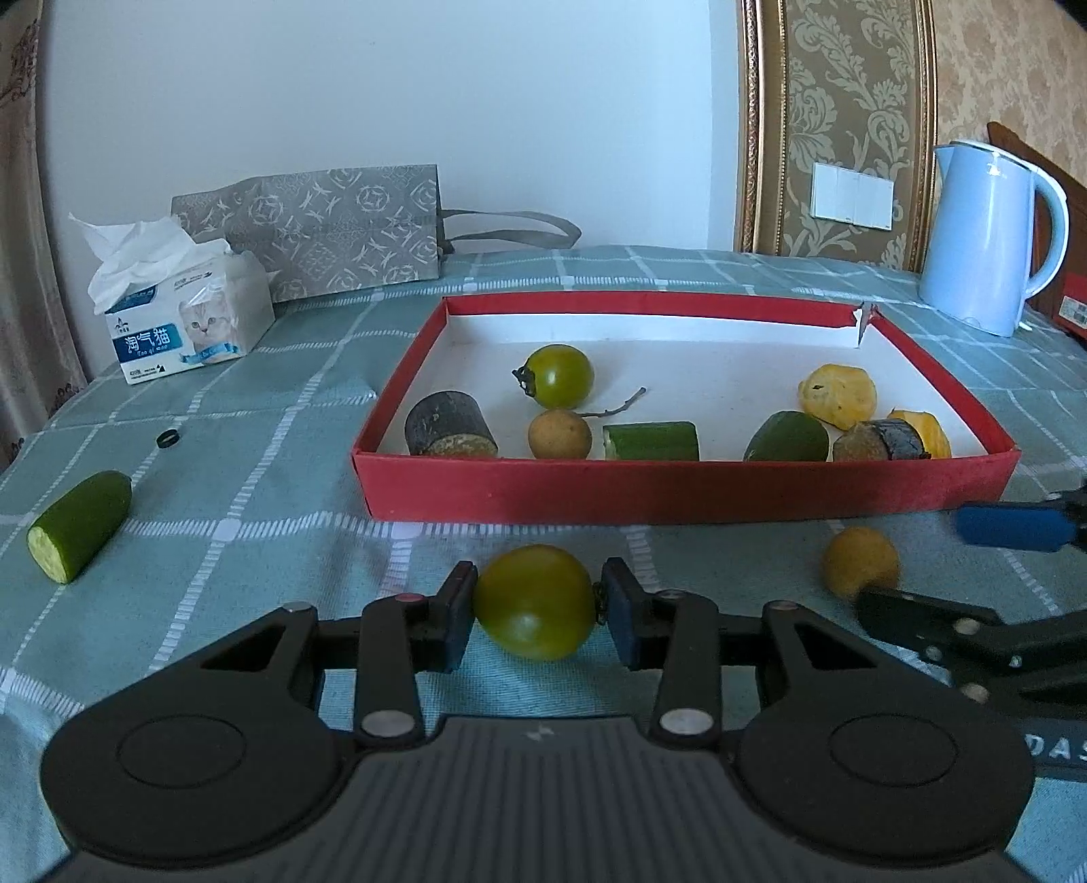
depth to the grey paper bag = 43.2 cm
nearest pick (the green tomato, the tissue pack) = the green tomato
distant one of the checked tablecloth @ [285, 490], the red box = the checked tablecloth
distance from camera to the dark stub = 19.6 cm
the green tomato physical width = 3.2 cm
